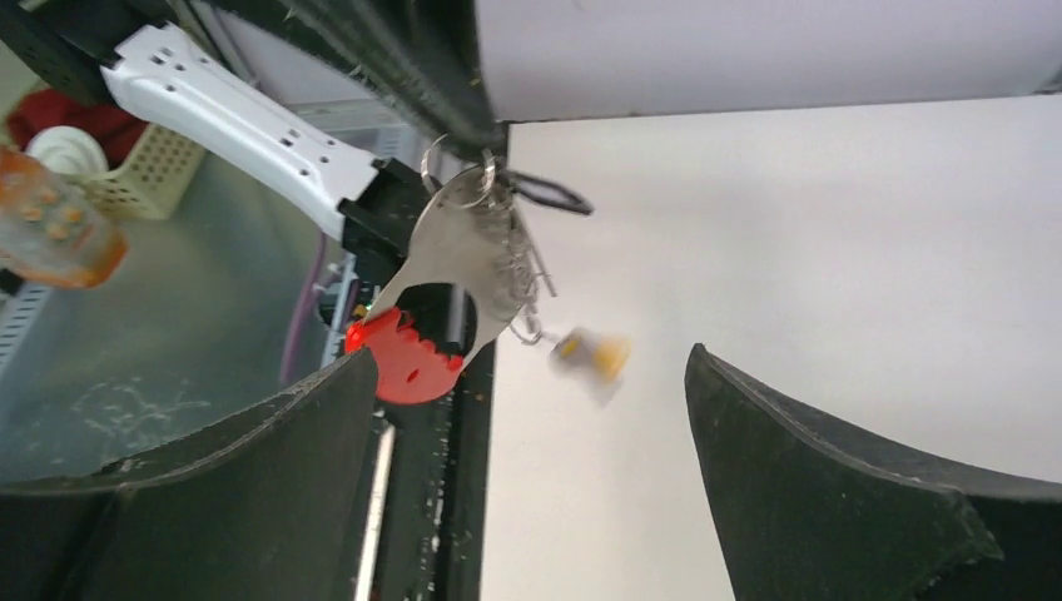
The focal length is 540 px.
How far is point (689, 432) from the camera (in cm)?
44.9
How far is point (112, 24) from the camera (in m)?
0.38
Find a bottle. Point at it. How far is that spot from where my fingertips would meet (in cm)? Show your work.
Where the fingertips would meet: pixel (529, 362), depth ≈ 14.9 cm
Bottle: pixel (60, 241), depth ≈ 52.3 cm
Forward = object depth - fingertip depth = 52.3 - 14.9 = 37.4 cm
Right of the fingertips ≈ -46.4 cm
Down from the fingertips ≈ -7.5 cm
Distance = √(forward² + right² + down²) = √(37.4² + (-46.4)² + (-7.5)²) = 60.1 cm
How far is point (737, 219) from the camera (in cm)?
56.4
